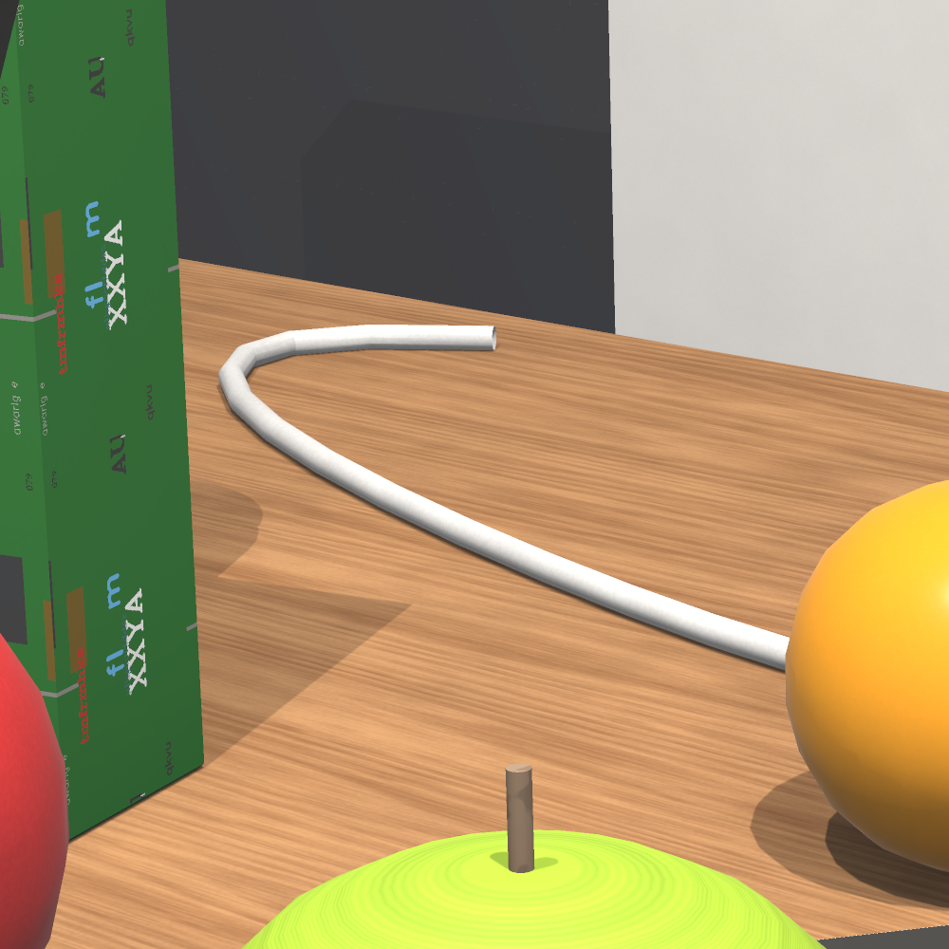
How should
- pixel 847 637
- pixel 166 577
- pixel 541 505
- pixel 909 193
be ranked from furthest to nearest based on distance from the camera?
pixel 909 193 > pixel 541 505 > pixel 166 577 > pixel 847 637

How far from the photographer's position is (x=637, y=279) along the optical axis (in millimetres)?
1253

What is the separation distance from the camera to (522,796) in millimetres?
373

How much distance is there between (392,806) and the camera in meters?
0.602

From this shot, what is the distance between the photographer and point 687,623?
26.53 inches

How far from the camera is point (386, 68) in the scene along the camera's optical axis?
214.4 cm

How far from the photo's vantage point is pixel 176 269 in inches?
23.57

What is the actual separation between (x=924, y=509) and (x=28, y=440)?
13.0 cm

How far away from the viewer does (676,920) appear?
0.369 m

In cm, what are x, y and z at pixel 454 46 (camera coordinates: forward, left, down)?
(210.6, 1.1, -22.9)

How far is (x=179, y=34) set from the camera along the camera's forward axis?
2.248 m

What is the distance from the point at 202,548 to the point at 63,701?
0.157 metres

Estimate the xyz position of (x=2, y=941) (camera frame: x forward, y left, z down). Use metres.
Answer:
(0.476, 0.057, 0.057)

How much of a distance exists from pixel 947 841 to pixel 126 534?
134 mm

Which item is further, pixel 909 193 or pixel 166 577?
pixel 909 193

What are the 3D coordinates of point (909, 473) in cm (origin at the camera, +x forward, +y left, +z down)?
(77.6, -8.6, 0.0)

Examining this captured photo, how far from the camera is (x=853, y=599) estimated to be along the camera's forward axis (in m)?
0.549

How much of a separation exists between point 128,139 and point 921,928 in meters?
0.167

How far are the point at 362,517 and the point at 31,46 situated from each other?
0.699 ft

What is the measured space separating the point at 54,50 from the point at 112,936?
0.416 feet

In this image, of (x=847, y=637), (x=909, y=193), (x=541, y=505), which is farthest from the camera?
(x=909, y=193)

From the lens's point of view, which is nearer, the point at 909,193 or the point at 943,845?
the point at 943,845
